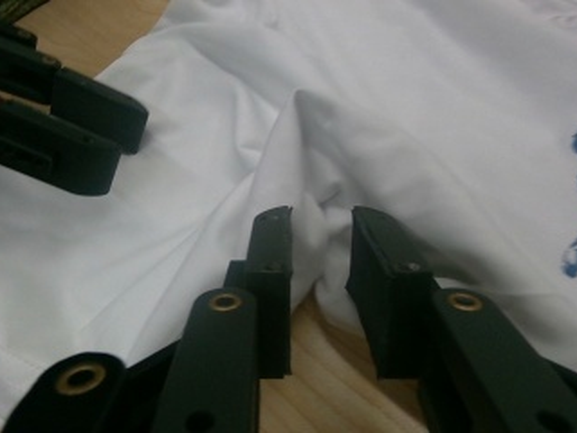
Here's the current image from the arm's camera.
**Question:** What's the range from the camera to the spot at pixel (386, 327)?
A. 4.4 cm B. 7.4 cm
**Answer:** B. 7.4 cm

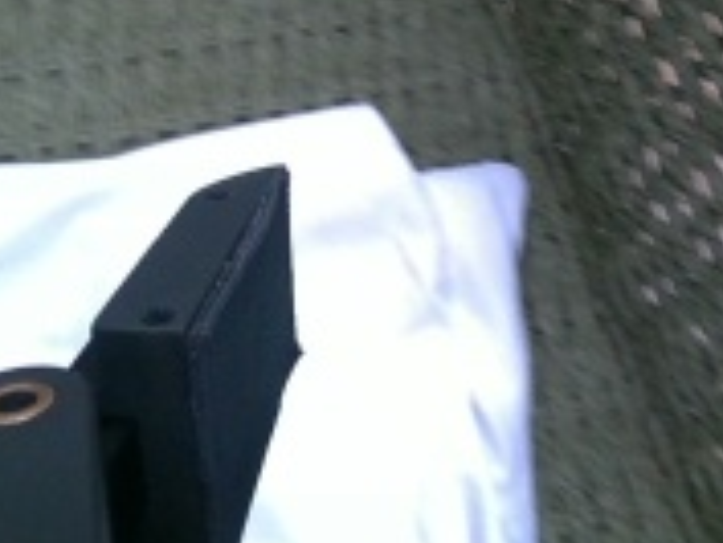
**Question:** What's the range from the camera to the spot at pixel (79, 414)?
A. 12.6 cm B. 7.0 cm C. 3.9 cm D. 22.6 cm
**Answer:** B. 7.0 cm

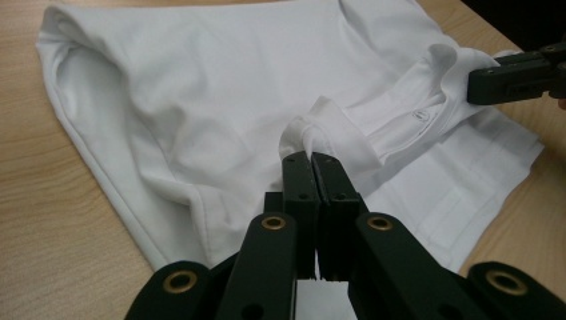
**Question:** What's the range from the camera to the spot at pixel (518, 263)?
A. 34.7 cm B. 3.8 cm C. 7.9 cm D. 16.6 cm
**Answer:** D. 16.6 cm

